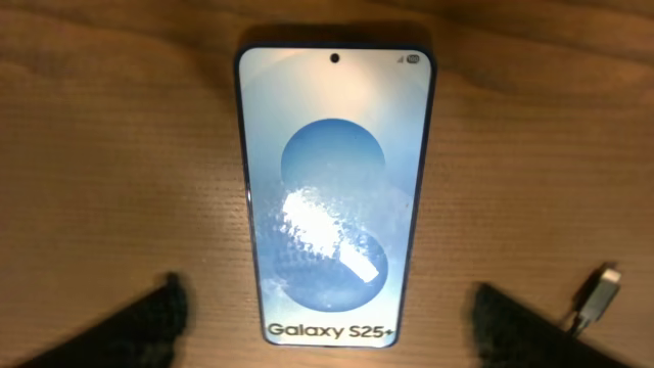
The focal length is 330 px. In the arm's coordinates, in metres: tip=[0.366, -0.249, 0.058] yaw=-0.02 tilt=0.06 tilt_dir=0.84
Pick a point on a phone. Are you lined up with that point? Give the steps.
Phone: at (334, 98)
Spot straight below the gripper: (322, 206)
Error right in the image ~ 0.005 m
Error up in the image ~ 0.048 m
Image right, in the arm's axes = (cos(yaw), sin(yaw)) = (cos(-0.02), sin(-0.02)) = (1.000, -0.020)
Image up, in the arm's axes = (-sin(yaw), cos(yaw)) = (0.020, 1.000)
Move = error right * image right + error up * image up = 0.005 * (1.000, -0.020) + 0.048 * (0.020, 1.000) = (0.006, 0.048) m
New position = tip + move = (0.366, -0.249) + (0.006, 0.048) = (0.372, -0.201) m
Distance to move = sqrt(0.006**2 + 0.048**2) = 0.048 m
Lined up (within 0.02 m)? 0.048 >= 0.02, so no
